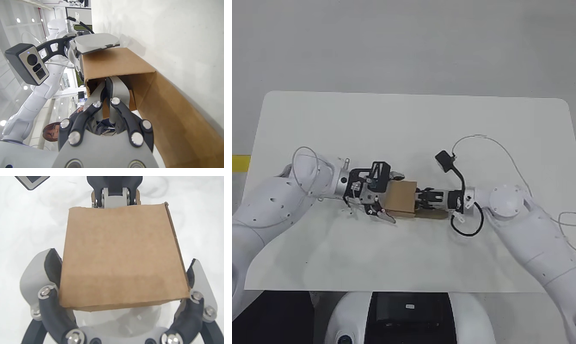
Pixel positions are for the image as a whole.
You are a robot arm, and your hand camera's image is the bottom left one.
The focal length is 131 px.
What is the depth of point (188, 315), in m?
0.072
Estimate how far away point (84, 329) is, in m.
0.064
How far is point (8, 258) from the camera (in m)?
0.178
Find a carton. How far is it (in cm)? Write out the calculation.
Position in the image: (121, 243)
Endpoints: (62, 260), (180, 255)
Apparent size = sqrt((180 - 62)^2 + (260 - 255)^2) = 118 px
True size ≈ 8.1 cm
Distance from the camera = focal length * true size / apparent size = 131 * 8.1 / 118 = 9.0 cm
